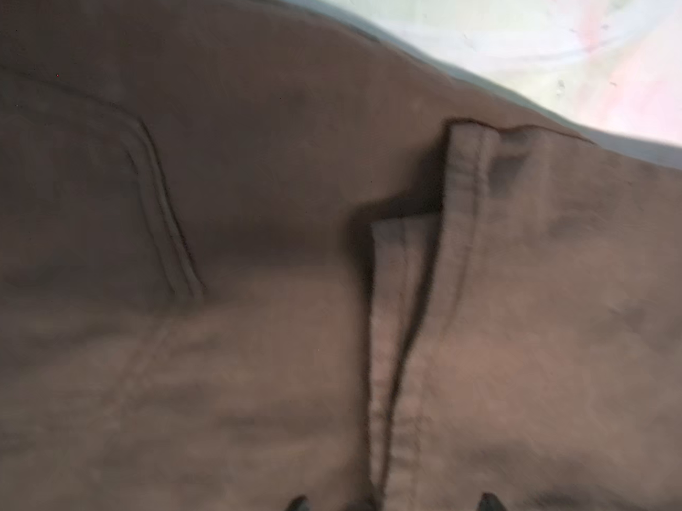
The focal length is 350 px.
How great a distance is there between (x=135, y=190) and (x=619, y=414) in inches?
10.07

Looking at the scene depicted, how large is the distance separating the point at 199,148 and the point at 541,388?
186mm

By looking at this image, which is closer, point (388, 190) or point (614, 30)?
point (388, 190)

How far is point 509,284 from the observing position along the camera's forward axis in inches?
6.14

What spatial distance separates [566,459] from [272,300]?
0.17 metres

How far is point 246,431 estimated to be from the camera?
0.526 ft

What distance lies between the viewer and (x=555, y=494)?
0.17 metres

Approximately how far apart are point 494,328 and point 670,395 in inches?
5.07

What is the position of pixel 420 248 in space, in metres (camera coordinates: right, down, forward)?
(0.036, -0.002, 0.156)

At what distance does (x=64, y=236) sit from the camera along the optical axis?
152 mm

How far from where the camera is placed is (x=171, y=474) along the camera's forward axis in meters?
0.16

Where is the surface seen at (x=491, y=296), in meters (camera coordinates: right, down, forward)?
(0.070, 0.018, 0.154)

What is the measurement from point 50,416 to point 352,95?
17.2 centimetres

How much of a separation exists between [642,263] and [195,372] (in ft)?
0.76

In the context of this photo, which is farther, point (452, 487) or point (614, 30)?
point (614, 30)

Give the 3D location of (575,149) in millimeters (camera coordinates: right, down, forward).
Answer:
(118, -49, 168)

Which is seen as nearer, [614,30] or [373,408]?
[373,408]

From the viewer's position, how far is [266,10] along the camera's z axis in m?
0.16

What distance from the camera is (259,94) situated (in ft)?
0.52

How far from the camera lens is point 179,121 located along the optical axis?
155mm

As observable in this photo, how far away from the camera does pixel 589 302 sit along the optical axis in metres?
0.16
